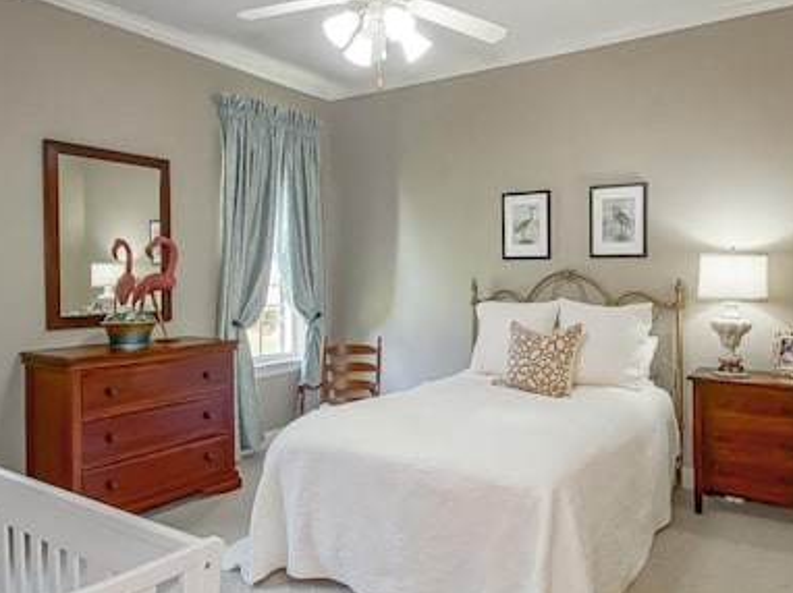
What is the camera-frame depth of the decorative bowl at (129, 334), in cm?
336.7
